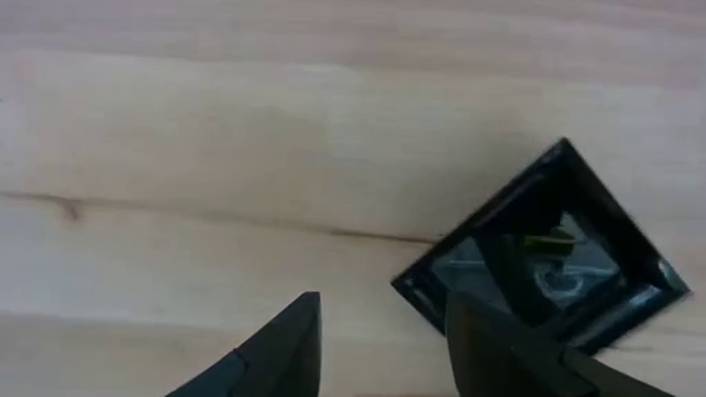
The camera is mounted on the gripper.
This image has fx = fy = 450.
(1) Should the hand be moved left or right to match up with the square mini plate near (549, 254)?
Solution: The lateral correction needed for the square mini plate near (549, 254) is to the right.
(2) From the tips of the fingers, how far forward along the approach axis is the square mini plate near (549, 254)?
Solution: To be level with the square mini plate near (549, 254), the gripper must still advance 28mm.
